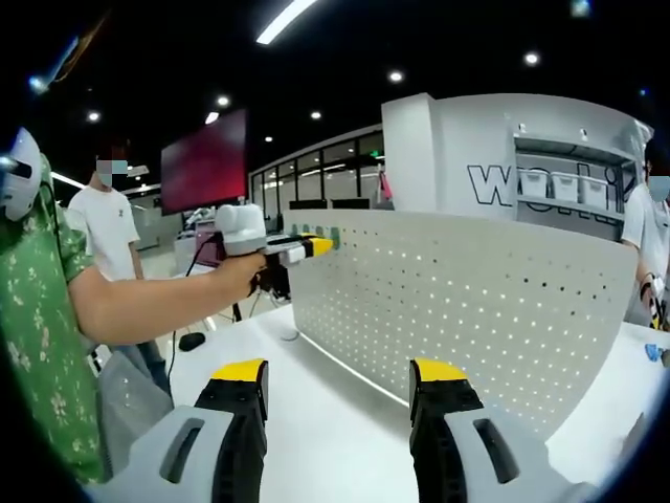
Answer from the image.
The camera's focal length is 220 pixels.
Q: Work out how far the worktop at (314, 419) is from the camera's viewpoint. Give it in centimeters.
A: Approximately 34.5cm.
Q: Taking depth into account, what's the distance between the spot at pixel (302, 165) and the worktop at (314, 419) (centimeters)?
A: They're about 537.4cm apart.
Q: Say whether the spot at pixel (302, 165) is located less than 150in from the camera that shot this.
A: no
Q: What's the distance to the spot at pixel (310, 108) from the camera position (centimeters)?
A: The camera is 319.2cm from the spot at pixel (310, 108).
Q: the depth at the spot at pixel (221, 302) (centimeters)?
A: The camera is 29.3cm from the spot at pixel (221, 302).
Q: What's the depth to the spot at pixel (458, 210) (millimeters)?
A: 2385mm from the camera.
